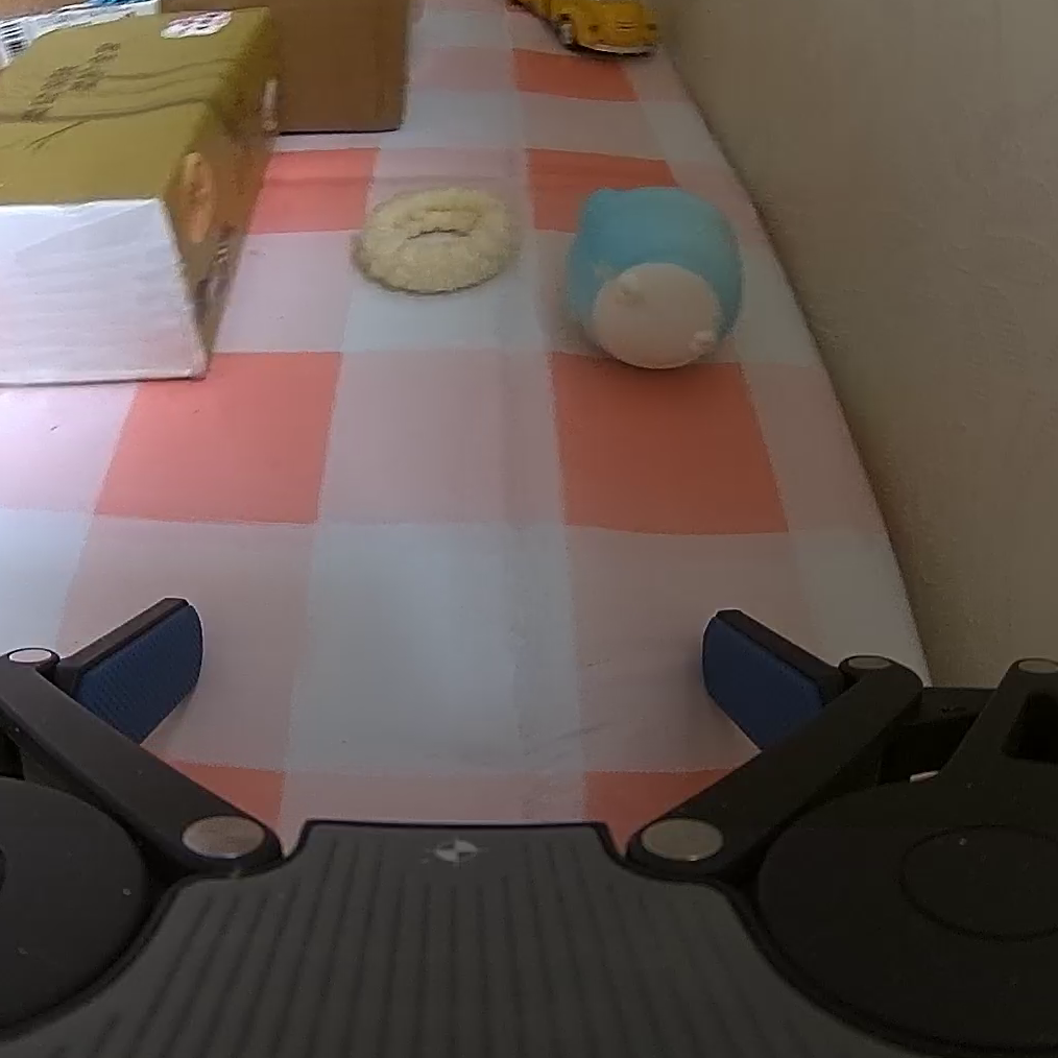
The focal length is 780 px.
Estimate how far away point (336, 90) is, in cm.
27.5
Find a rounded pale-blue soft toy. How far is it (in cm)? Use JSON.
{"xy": [652, 280], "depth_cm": 17.9}
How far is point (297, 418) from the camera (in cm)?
19.2
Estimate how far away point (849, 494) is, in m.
0.183
